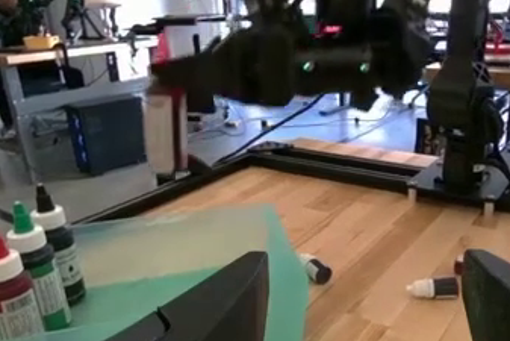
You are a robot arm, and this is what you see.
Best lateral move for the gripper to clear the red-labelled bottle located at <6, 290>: right.
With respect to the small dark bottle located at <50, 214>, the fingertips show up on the right side of the frame.
